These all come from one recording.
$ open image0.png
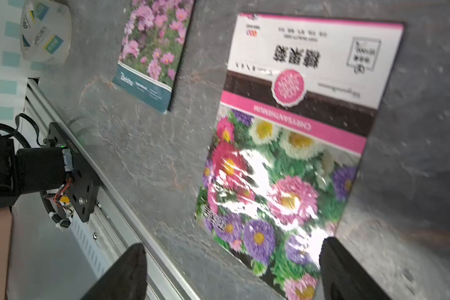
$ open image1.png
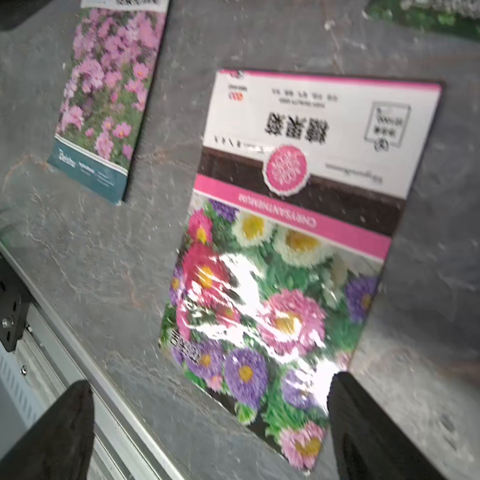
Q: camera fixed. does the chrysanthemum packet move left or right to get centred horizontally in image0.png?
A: left
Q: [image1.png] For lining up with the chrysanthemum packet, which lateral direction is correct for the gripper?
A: right
